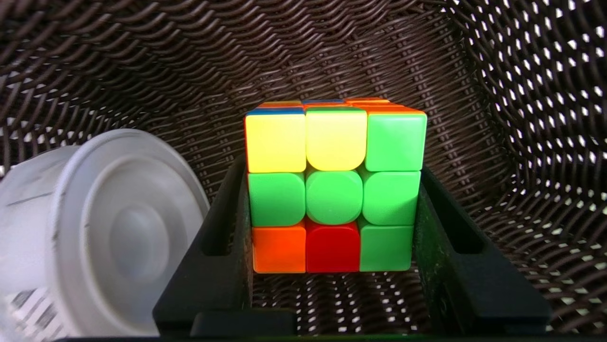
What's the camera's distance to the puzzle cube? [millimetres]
106 mm

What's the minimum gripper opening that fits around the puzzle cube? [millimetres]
20 mm

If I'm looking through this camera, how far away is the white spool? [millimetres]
115 mm

